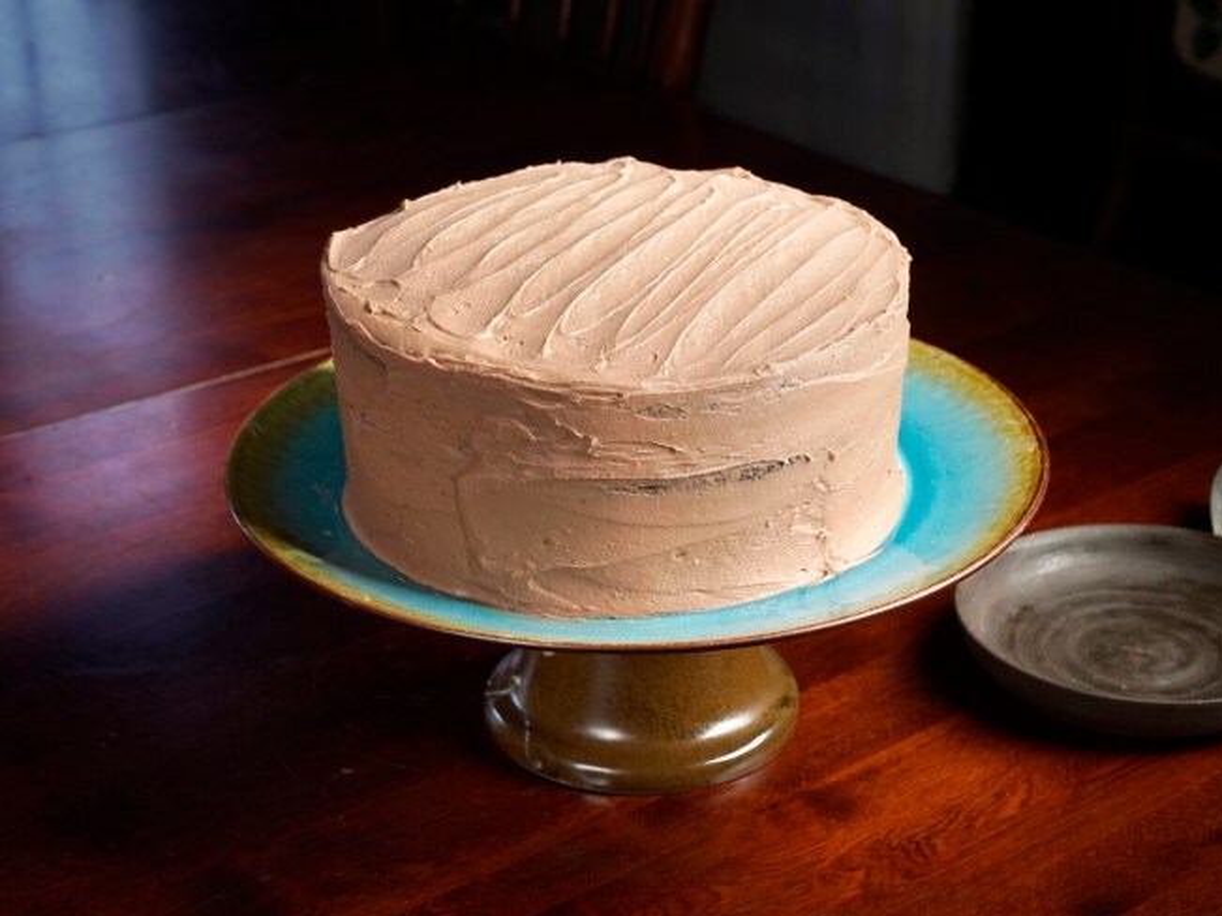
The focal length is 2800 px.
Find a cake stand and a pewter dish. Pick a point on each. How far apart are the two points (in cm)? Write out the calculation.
Cake stand: pixel (676, 657), depth ≈ 106.1 cm
Pewter dish: pixel (1151, 627), depth ≈ 111.5 cm
Difference in the image plane ≈ 18.8 cm
Depth difference = 111.5 − 106.1 = 5.4 cm
Straight-line distance = √(difference in the image plane² + depth difference²) = √(18.8² + 5.4²) = 19.6 cm
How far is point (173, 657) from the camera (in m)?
1.093
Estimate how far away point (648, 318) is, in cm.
99.6
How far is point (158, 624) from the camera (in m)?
1.112
